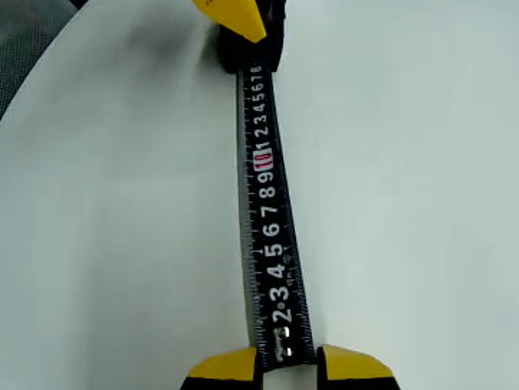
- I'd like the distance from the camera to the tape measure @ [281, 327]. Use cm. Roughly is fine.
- Roughly 12 cm.
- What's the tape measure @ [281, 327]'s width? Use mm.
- My estimate is 24 mm.
